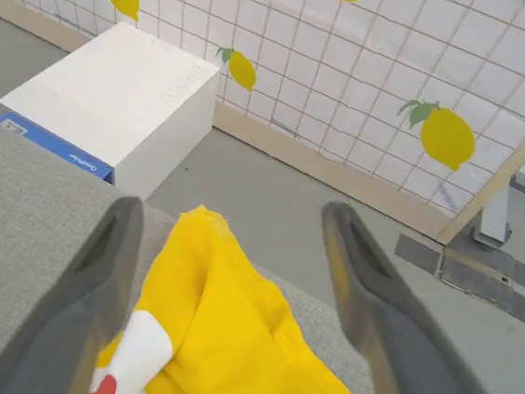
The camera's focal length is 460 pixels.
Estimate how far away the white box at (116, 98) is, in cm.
77.3
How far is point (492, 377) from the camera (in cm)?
66.2
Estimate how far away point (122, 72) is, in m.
0.754
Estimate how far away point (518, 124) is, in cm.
58.8
